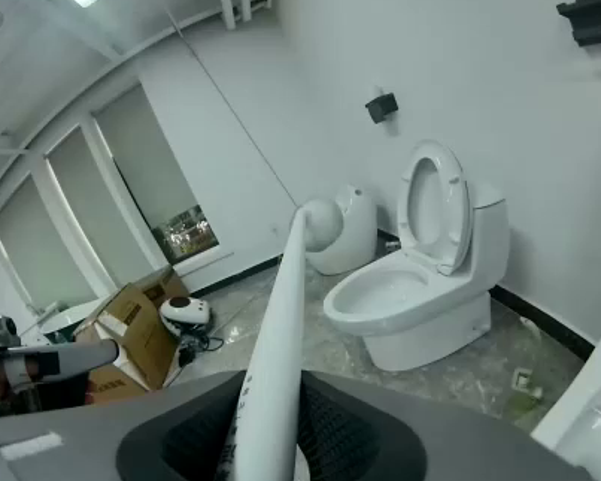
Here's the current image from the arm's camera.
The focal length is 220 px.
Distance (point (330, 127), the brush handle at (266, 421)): 2.42 meters.
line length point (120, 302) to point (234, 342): 0.86 meters.
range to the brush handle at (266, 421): 0.07 meters.
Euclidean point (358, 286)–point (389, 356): 0.33 meters.
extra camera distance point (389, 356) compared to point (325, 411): 0.79 meters.
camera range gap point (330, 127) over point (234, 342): 0.69 meters.
